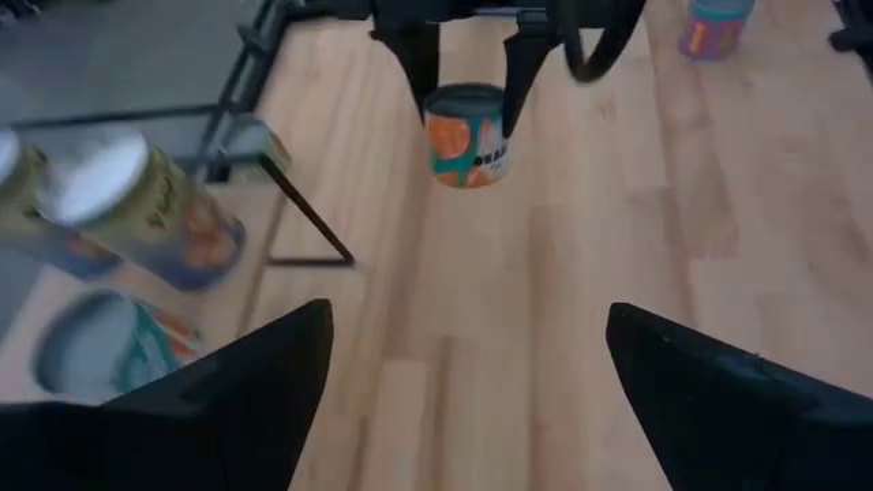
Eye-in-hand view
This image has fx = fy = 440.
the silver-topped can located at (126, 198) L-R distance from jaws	left 17.8 cm
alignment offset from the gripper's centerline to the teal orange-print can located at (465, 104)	right 0.7 cm, up 4.6 cm
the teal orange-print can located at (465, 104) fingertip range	23.1 cm
